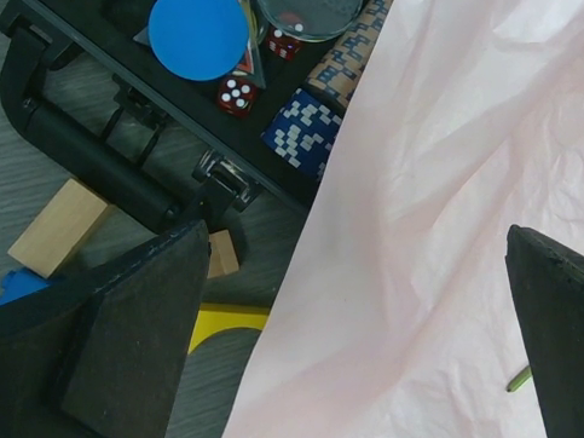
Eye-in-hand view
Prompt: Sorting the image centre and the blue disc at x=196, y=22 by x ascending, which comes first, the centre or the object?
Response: the object

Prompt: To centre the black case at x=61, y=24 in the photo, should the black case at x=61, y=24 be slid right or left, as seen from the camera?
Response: right

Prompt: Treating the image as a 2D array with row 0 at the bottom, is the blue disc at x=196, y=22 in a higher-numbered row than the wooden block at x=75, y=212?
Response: yes

